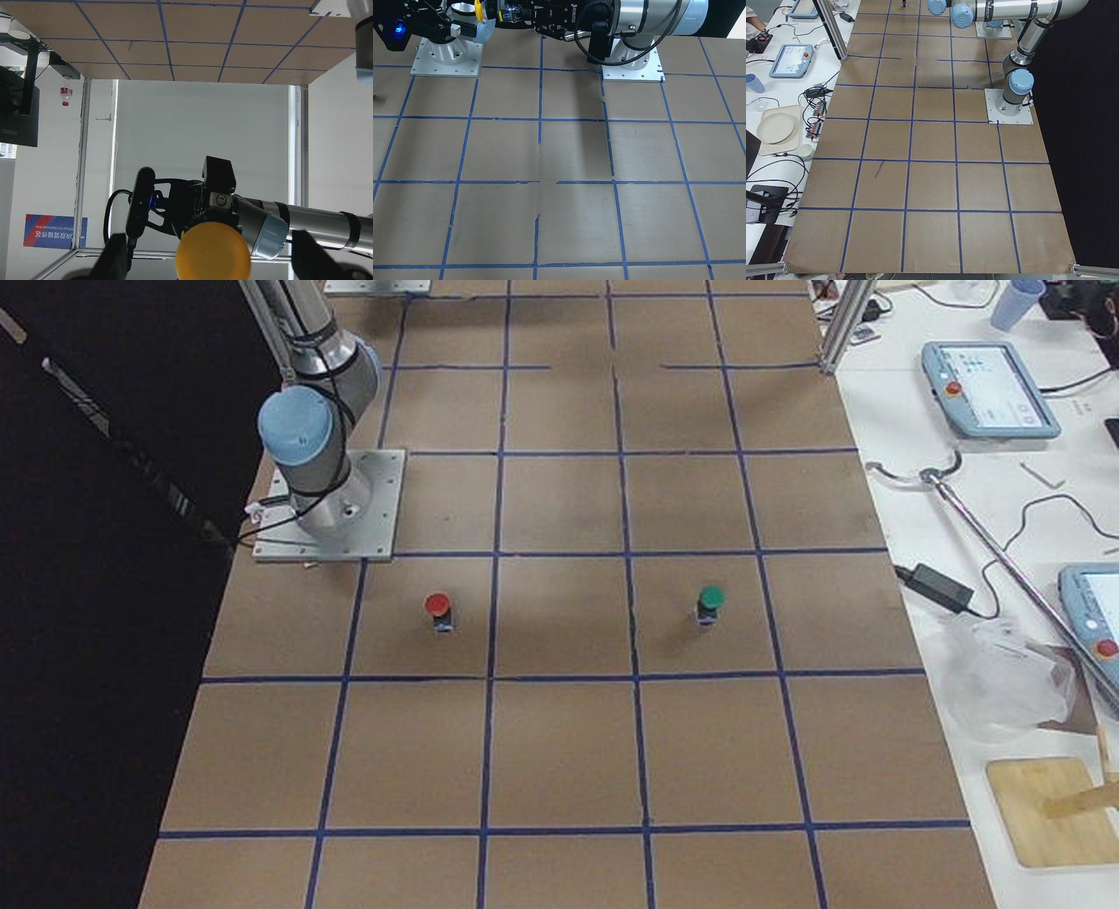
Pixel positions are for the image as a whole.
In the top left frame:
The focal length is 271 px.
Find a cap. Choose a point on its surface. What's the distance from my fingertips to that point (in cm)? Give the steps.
Where the fingertips would meet: pixel (207, 237), depth ≈ 16.0 cm
Cap: pixel (212, 254), depth ≈ 20.6 cm
Forward = object depth - fingertip depth = 20.6 - 16.0 = 4.6 cm
Right of the fingertips ≈ 0.7 cm
Down from the fingertips ≈ 2.9 cm
Distance = sqrt(forward^2 + right^2 + down^2) = sqrt(4.6^2 + 0.7^2 + 2.9^2) = 5.5 cm
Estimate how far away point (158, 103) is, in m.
2.59
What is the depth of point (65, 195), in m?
2.53
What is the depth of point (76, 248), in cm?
137.5
